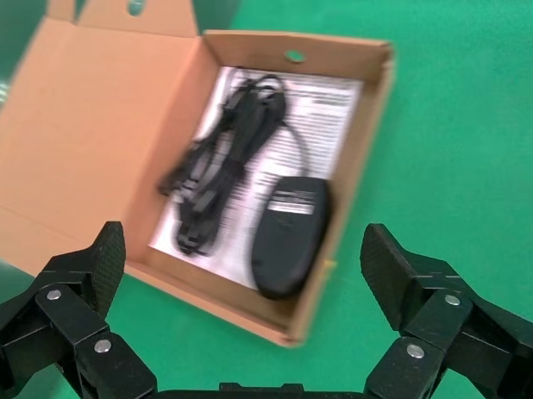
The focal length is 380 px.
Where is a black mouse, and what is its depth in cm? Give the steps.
Position in the image: (289, 233)
Edge pixels: (266, 296), (310, 178)
Size in pixels = sqrt((310 - 266)^2 + (296 - 178)^2) = 126 px
Actual size ≈ 9.9 cm
Distance from the camera = focal length * actual size / size in pixels = 380 * 9.9 / 126 = 29.9 cm
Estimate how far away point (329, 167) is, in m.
0.309
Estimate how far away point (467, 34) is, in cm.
30.3
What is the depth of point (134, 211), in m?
0.357
